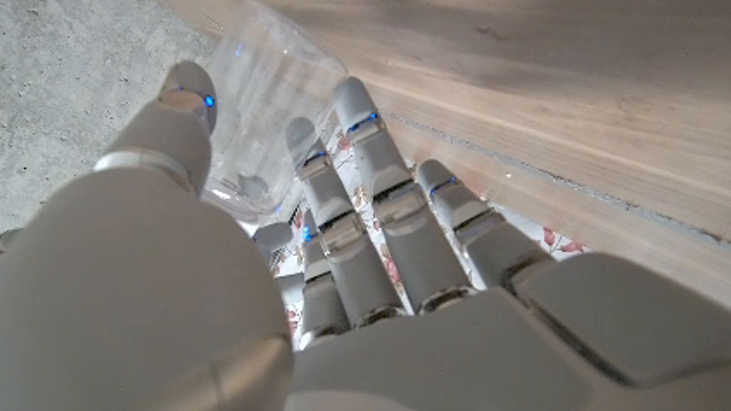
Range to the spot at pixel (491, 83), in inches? 8.0 inches
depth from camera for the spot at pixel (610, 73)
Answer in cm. 14.3 centimeters
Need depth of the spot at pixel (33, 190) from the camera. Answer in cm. 59.4 centimeters
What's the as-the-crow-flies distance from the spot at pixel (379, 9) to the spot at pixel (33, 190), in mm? 713 millimeters
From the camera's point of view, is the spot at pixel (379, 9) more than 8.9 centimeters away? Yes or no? Yes
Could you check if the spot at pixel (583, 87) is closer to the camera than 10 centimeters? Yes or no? No
